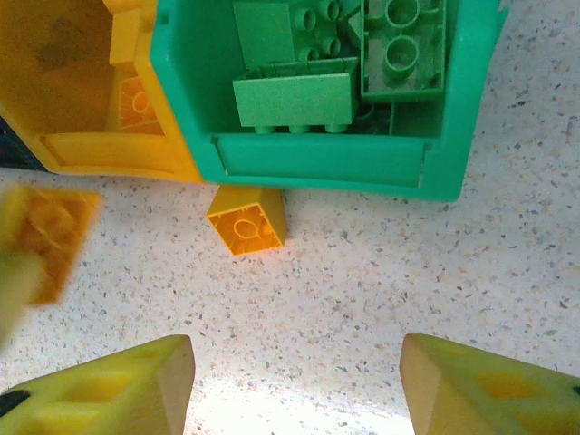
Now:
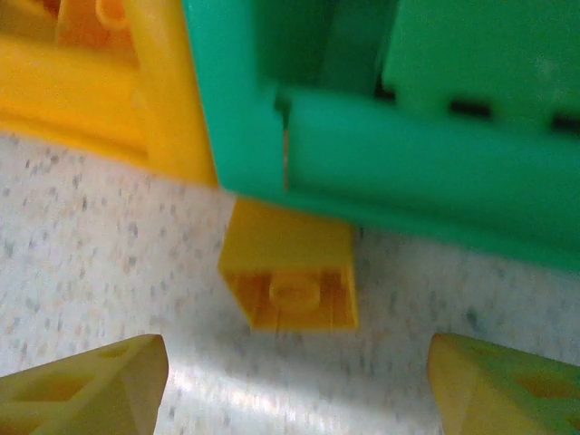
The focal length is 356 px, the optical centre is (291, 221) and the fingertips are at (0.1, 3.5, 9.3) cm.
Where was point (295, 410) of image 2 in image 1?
[262, 303]
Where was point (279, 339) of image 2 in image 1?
[251, 264]
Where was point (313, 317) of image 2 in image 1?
[260, 244]
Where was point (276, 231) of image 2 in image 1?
[232, 197]
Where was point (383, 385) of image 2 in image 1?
[305, 281]
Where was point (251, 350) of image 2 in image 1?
[238, 273]
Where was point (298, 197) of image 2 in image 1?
[234, 178]
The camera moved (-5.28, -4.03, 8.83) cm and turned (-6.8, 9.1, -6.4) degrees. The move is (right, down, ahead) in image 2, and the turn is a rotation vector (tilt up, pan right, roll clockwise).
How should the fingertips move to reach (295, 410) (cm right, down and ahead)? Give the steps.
Same point in image 1: (262, 303)
Lens distortion: small
Corrected for the turn = (262, 303) rotated by (6.8, -9.1, 6.4) degrees = (198, 254)
Shift in y = 254 - 410 = -156 px
Pixels from centre = 254 - 221 = 33 px
Depth = (focal length × move down - pixels from centre × move ahead) / shift = (356 × (-4.03) - 33 × 8.83) / (-156) = (-1434.68 - 291.39) / (-156) = -1726.07 / (-156) = 11.1 cm
Right of the camera = (x - centre x) × depth / focal length = (295 - 291) × 11.1 / 356 = 0.1 cm
Down from the camera = (y - centre y) × depth / focal length = (410 - 221) × 11.1 / 356 = 5.9 cm
From the fingertips = (right, down, depth) - fingertips = (0.1, 5.9, 11.1) - (0.1, 3.5, 9.3) = (0.0, 2.4, 1.8) cm
Between the fingers? no
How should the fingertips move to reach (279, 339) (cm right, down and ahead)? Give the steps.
Same point in image 1: (251, 264)
Lens distortion: small
Corrected for the turn = (251, 264) rotated by (6.8, -9.1, 6.4) degrees = (190, 214)
Shift in y = 214 - 339 = -125 px
Pixels from centre = 214 - 221 = -7 px
Depth = (focal length × move down - pixels from centre × move ahead) / shift = (356 × (-4.03) - (-7) × 8.83) / (-125) = (-1434.68 - (-61.81)) / (-125) = -1372.87 / (-125) = 11.0 cm
Right of the camera = (x - centre x) × depth / focal length = (279 - 291) × 11.0 / 356 = -0.4 cm
Down from the camera = (y - centre y) × depth / focal length = (339 - 221) × 11.0 / 356 = 3.6 cm
From the fingertips = (right, down, depth) - fingertips = (-0.4, 3.6, 11.0) - (0.1, 3.5, 9.3) = (-0.5, 0.1, 1.7) cm
Between the fingers? maybe
